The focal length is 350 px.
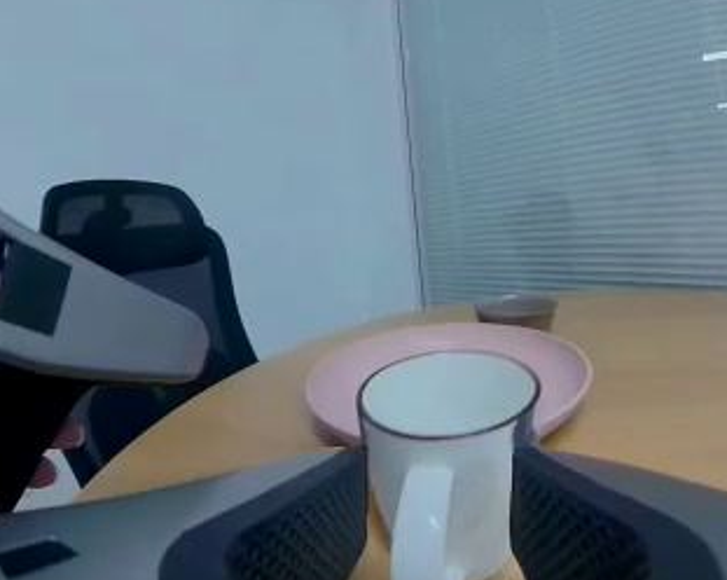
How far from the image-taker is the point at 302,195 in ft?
3.660

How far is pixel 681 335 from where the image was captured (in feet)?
1.005

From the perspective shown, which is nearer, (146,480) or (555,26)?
(146,480)

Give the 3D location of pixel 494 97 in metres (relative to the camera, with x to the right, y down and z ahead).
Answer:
(0.333, -0.521, 0.819)

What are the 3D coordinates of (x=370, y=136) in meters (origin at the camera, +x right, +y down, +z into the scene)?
(0.011, -0.525, 1.159)

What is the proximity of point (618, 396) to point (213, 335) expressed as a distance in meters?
0.701

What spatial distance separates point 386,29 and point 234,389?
3.909 feet

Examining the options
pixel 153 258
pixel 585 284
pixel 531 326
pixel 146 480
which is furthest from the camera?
pixel 585 284

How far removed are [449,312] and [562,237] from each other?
0.405m

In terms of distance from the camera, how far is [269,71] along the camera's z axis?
1.012 metres

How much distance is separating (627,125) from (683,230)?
0.258 meters

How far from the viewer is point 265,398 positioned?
0.351m

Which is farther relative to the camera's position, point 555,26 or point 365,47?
point 365,47

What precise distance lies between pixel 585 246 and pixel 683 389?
581 mm

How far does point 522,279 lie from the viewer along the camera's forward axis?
85.7 cm

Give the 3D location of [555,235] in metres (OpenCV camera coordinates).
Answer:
(0.459, -0.133, 0.759)

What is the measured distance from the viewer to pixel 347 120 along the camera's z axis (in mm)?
1177

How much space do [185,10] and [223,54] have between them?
180 mm

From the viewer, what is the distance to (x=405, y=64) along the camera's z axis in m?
1.032

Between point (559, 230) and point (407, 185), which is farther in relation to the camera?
point (407, 185)

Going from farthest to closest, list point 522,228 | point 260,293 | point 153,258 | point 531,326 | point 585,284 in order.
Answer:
1. point 260,293
2. point 522,228
3. point 585,284
4. point 153,258
5. point 531,326

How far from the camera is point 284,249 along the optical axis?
3.616 feet

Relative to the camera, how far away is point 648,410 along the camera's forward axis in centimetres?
20.3
